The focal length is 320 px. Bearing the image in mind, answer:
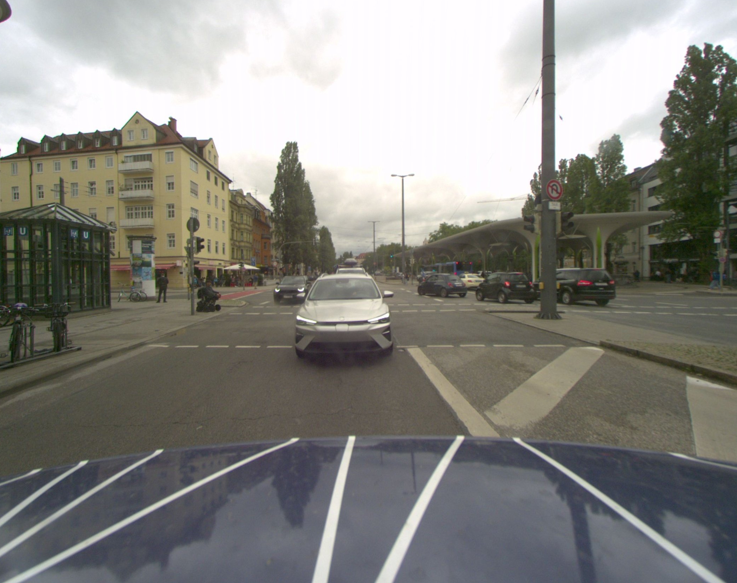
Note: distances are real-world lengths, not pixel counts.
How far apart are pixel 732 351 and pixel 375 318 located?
7.05 meters

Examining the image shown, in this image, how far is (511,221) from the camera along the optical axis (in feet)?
103

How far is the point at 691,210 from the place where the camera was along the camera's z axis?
3951cm

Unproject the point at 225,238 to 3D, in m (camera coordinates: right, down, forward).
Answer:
(-23.70, -8.81, 51.22)

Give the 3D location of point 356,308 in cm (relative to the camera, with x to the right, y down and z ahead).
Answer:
(-26, 30, 614)

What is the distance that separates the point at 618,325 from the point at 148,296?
2337 cm

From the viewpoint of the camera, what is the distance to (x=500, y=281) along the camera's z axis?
52.4ft

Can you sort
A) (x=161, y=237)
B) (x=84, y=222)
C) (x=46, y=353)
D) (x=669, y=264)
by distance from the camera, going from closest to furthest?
(x=46, y=353) < (x=84, y=222) < (x=161, y=237) < (x=669, y=264)

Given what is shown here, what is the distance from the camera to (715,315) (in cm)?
1254

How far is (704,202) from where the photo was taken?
3930 cm

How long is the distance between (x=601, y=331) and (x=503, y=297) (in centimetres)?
740

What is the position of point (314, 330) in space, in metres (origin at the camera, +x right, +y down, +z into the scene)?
(-0.89, 0.62, 5.13)

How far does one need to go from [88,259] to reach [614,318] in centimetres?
1917

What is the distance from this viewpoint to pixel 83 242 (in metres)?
11.4

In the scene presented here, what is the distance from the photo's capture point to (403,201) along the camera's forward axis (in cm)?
4271

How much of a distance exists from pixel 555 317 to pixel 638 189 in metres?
64.4

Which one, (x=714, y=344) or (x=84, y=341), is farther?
(x=84, y=341)

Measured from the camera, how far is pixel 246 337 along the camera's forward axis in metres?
8.69

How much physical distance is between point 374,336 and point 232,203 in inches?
2239

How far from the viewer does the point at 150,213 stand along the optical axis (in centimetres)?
3806

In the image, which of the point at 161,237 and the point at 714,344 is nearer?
the point at 714,344

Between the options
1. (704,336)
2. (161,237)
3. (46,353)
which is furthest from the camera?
(161,237)

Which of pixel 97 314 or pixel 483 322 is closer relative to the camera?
pixel 483 322
